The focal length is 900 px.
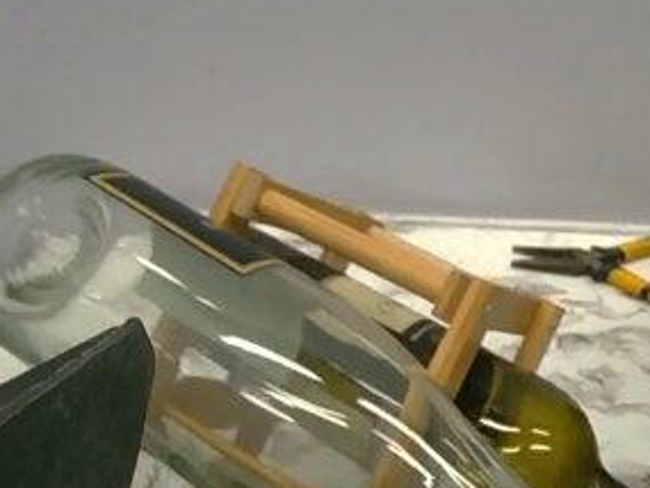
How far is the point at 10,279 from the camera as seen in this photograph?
338 mm

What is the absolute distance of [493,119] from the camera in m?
0.69

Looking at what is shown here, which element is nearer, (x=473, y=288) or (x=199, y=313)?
(x=199, y=313)

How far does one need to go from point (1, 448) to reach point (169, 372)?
0.647 feet

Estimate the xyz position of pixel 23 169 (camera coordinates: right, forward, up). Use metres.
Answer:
(-0.112, 0.354, 0.028)

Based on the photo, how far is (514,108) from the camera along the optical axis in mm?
682

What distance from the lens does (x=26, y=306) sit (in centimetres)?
33.6

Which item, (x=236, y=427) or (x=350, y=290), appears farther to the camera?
(x=350, y=290)

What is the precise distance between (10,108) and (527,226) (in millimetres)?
420

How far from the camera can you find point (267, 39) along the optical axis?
66.7cm

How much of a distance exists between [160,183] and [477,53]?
28.4cm

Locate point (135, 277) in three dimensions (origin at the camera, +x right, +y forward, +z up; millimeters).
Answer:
(-63, 316, -11)

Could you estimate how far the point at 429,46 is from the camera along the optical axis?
656mm

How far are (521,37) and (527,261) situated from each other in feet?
0.57

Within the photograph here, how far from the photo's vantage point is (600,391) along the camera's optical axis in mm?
598

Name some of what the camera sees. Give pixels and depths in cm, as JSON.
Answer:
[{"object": "rack", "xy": [370, 247], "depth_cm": 36.3}]

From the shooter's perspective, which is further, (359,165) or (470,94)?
(359,165)

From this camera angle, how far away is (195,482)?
1.019 ft
